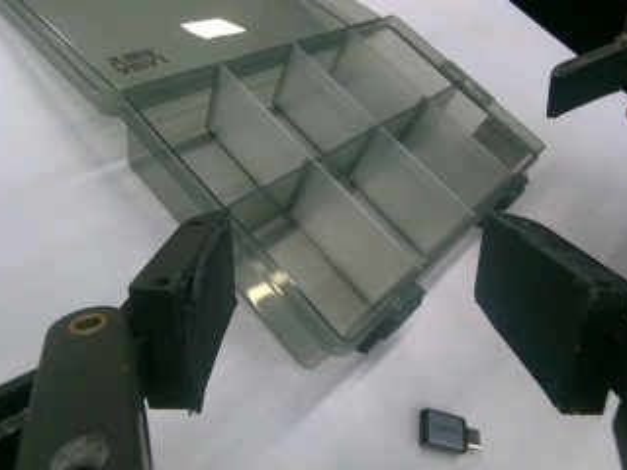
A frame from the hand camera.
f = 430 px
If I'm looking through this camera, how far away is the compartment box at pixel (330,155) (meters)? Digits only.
0.192
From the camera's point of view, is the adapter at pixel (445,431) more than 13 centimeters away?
Yes.
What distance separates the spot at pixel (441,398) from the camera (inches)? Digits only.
7.5
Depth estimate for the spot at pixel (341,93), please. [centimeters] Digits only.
21.7
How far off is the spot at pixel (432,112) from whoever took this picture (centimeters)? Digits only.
23.9
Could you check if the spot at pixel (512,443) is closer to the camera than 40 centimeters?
Yes.
